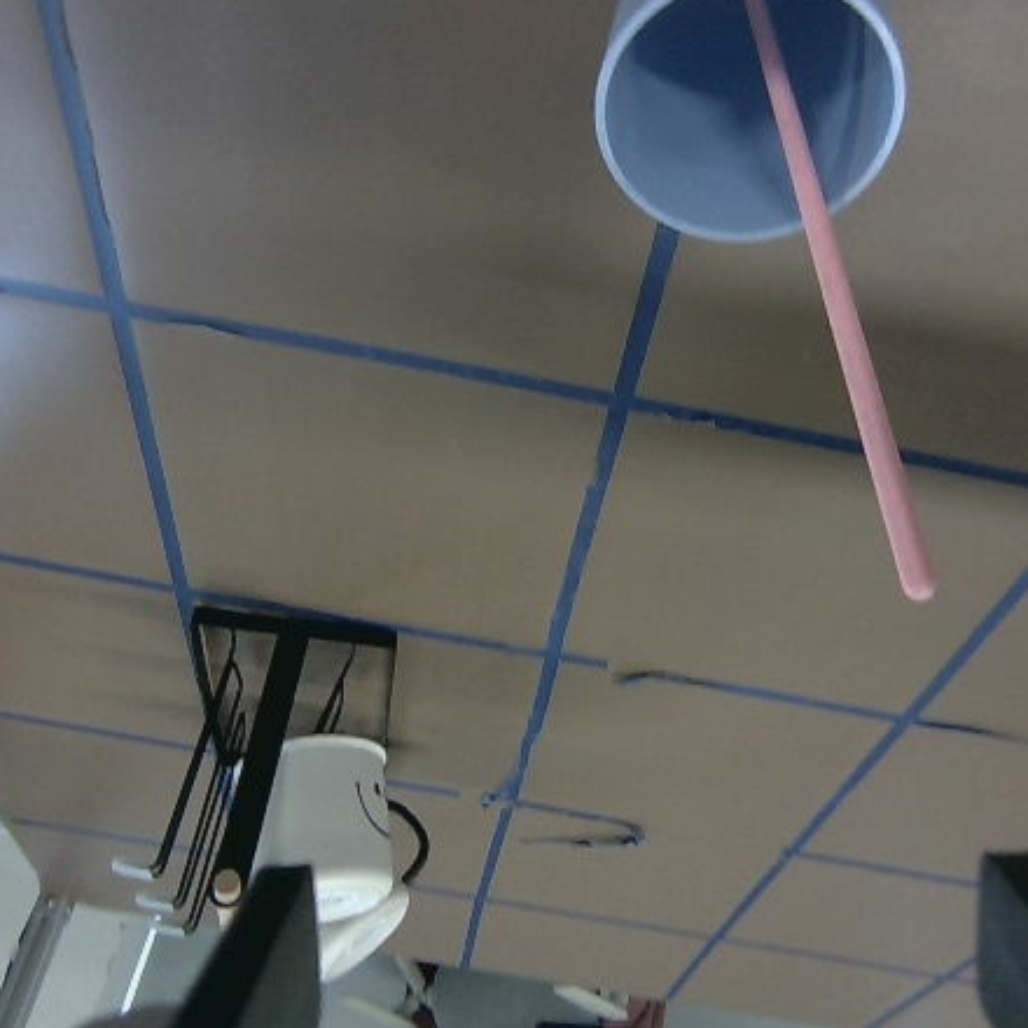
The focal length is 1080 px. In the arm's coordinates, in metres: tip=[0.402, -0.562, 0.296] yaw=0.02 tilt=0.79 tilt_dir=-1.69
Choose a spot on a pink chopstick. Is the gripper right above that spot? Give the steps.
Pink chopstick: pixel (917, 578)
Where the gripper would land: (712, 35)
Offset right in the image ~ 0.057 m
Offset up in the image ~ -0.041 m
Image right, in the arm's axes = (cos(yaw), sin(yaw)) = (cos(0.02), sin(0.02)) = (1.000, 0.020)
Image up, in the arm's axes = (-sin(yaw), cos(yaw)) = (-0.020, 1.000)
Move = offset right * image right + offset up * image up = 0.057 * (1.000, 0.020) + (-0.041) * (-0.020, 1.000) = (0.058, -0.040) m
Target = tip + move = (0.402, -0.562) + (0.058, -0.040) = (0.460, -0.602) m
Length of the move = sqrt(0.058**2 + (-0.040)**2) = 0.070 m
Lined up (within 0.02 m)? 0.070 >= 0.02, so no
